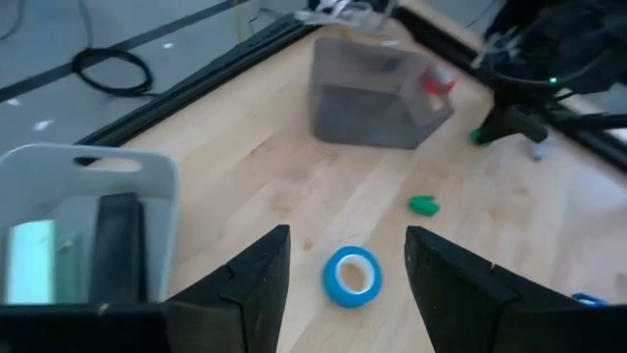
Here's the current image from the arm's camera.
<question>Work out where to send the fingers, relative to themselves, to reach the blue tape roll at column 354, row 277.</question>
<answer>right: 0.033 metres; down: 0.173 metres; forward: 0.207 metres</answer>
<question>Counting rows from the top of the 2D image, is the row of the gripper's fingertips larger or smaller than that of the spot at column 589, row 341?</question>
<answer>smaller</answer>
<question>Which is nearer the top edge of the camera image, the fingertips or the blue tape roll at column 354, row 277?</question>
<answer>the fingertips</answer>
